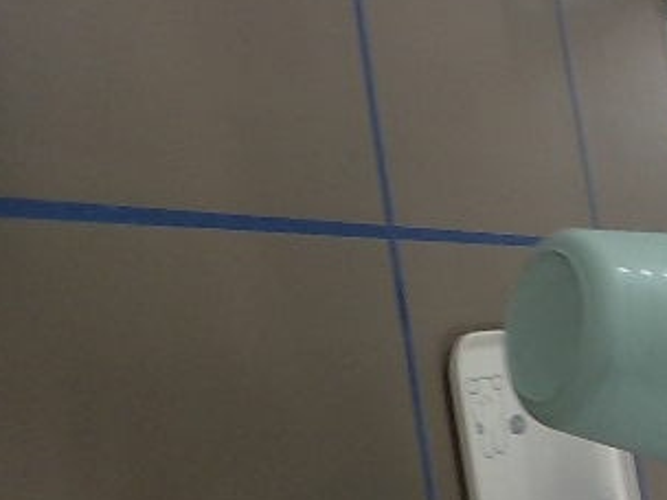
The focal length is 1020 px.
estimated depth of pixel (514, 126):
95.7 cm
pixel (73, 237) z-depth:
52.1 cm
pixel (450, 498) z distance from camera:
76.2 cm
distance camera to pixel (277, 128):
67.0 cm
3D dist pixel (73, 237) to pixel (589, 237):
30.0 cm
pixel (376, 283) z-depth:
73.2 cm
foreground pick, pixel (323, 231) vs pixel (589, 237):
pixel (589, 237)
